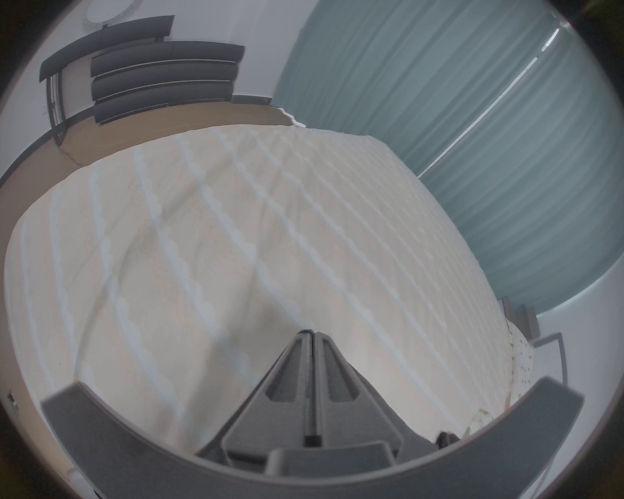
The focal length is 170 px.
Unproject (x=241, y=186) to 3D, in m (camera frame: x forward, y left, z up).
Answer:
(0.225, 0.100, 0.090)

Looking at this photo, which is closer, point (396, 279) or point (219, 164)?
point (219, 164)

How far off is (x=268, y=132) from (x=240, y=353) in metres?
0.420

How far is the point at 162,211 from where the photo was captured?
15.4 cm

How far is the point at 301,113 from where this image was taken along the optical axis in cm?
136.9

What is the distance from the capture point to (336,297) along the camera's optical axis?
8.18 inches

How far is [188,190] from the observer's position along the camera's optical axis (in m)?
0.182

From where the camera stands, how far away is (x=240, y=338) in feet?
0.455

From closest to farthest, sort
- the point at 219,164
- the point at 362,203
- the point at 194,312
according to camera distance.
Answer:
the point at 194,312 → the point at 219,164 → the point at 362,203

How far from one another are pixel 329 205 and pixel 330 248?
0.301 feet

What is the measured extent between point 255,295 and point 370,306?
0.157 metres

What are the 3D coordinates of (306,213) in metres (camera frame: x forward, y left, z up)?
(0.257, 0.007, 0.056)

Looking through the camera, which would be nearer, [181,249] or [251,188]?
[181,249]

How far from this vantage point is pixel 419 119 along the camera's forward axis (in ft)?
2.791

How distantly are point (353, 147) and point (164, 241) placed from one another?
61.5 cm

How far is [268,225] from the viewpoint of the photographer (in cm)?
21.5

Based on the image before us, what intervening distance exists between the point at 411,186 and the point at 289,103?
61.33 inches

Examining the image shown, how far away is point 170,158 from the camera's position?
0.185 meters

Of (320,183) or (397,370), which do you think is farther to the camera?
(320,183)

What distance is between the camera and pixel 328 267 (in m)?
0.226

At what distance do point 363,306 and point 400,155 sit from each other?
4.250ft

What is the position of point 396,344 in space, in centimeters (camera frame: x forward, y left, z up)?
(21.4, -12.8, -14.1)

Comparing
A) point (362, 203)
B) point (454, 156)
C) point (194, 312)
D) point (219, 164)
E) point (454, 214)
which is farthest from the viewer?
point (454, 214)
